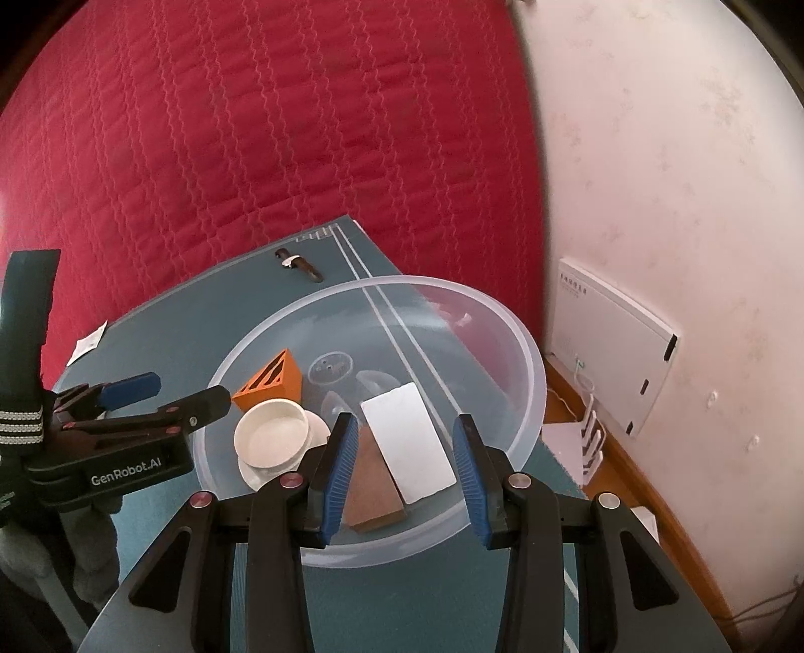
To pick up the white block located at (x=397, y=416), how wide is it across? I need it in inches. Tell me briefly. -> About 1.2 inches.
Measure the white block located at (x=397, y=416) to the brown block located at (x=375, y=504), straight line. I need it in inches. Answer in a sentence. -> It comes to 1.8 inches.
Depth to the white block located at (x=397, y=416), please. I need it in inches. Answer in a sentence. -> The camera is 5.9 inches from the white block located at (x=397, y=416).
